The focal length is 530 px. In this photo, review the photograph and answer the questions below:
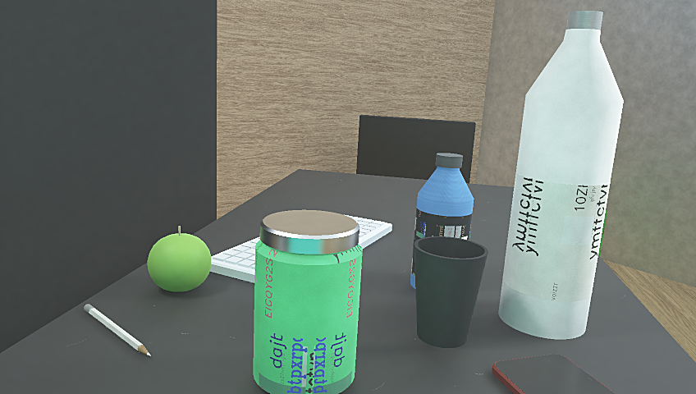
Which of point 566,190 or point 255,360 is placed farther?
point 566,190

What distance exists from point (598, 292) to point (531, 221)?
210 mm

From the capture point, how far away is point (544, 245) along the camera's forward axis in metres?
0.511

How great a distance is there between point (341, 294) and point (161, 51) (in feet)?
2.905

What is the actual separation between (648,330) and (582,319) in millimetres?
87

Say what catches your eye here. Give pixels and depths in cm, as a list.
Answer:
- bottle [561, 186]: 49.5 cm
- jar [306, 302]: 37.7 cm
- cup [446, 288]: 47.7 cm
- pencil [116, 329]: 48.4 cm

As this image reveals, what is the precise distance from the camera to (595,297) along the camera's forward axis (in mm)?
638

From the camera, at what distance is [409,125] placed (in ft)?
8.739

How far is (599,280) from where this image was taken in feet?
2.284

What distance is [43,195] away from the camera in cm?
80.1

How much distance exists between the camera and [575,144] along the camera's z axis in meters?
0.485

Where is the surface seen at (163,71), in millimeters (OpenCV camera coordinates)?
(-384, -261, 1114)

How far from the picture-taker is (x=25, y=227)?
769mm

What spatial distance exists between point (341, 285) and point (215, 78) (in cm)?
110.6

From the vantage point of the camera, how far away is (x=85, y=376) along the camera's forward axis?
0.420 meters

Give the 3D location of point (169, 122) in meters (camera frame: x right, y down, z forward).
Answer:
(-0.386, -0.161, 1.157)

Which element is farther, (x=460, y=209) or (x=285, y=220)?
(x=460, y=209)

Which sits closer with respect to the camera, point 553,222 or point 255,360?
point 255,360
